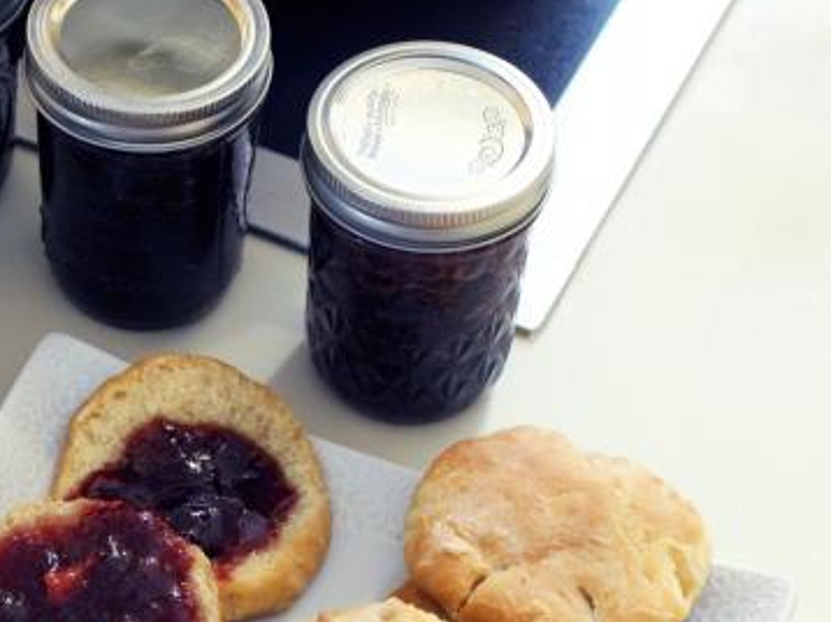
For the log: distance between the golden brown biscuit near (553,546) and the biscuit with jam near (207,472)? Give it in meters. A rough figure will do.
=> 0.10m
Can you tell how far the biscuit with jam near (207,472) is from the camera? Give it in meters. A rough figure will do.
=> 0.94m
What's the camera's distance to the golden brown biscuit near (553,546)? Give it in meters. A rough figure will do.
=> 0.90m
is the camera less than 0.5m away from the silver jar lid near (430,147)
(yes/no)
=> no
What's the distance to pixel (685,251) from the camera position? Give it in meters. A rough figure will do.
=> 1.03m
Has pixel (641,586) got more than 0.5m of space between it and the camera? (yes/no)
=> yes
